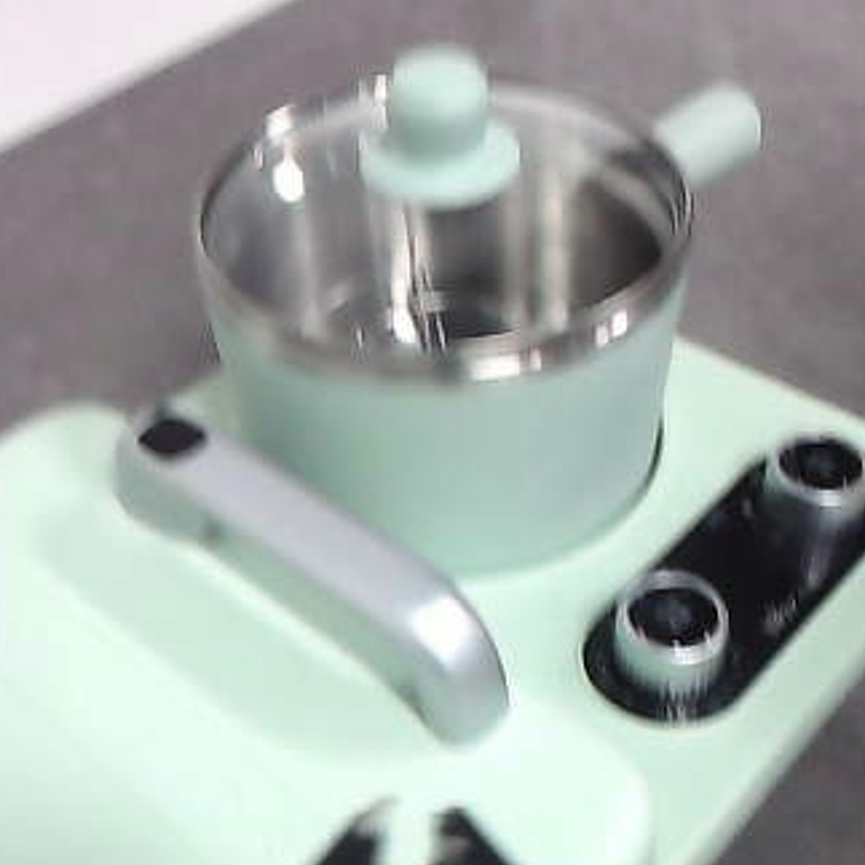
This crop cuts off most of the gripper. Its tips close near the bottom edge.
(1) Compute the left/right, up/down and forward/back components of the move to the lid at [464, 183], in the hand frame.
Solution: Right by 15mm; up by 49mm; forward by 267mm.
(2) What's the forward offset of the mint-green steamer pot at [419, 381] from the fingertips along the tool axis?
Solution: Approx. 229mm.
